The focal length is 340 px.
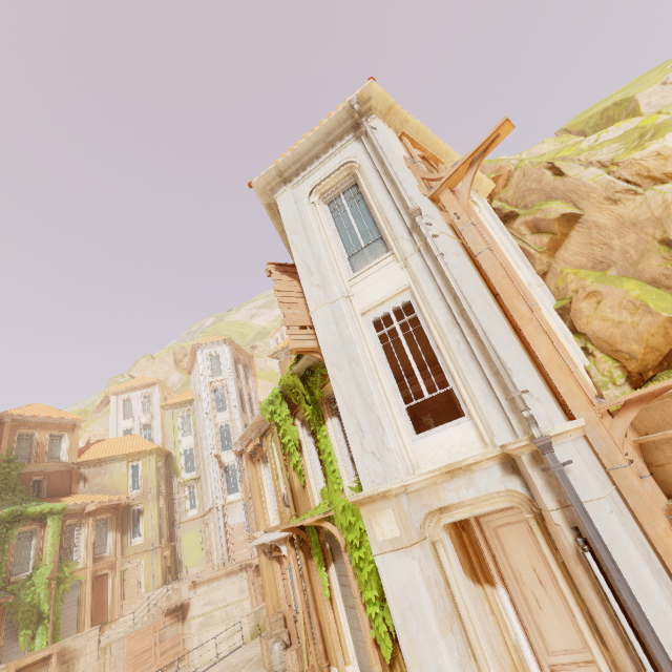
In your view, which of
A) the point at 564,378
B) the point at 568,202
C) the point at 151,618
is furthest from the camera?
the point at 151,618

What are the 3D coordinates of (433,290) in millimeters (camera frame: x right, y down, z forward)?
(1846, -868, 6387)

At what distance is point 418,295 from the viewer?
666 cm

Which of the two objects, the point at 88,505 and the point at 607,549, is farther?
the point at 88,505

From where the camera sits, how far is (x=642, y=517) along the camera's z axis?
4.32 m

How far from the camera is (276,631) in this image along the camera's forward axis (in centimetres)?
1301

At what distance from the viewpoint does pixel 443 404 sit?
741 inches

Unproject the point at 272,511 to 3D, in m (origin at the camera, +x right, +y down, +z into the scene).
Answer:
(-2.97, 8.22, 15.71)

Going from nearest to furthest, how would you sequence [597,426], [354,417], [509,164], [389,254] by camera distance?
[597,426], [354,417], [389,254], [509,164]

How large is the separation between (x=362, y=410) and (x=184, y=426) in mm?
36718

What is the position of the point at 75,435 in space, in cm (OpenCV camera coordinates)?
(-2379, 905, 3064)

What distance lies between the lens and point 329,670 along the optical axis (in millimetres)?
10242

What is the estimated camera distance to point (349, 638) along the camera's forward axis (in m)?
10.1

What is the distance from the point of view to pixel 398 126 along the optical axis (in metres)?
8.96

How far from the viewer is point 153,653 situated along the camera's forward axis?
21.7 metres

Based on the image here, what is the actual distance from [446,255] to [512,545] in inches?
238

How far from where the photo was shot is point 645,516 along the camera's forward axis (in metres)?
4.30

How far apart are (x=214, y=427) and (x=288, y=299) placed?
2606 centimetres

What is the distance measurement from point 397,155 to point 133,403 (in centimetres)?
4623

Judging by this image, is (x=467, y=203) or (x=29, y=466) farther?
(x=29, y=466)

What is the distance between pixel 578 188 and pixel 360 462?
30.3ft

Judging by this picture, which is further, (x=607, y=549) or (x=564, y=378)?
(x=564, y=378)

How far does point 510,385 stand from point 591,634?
323 cm
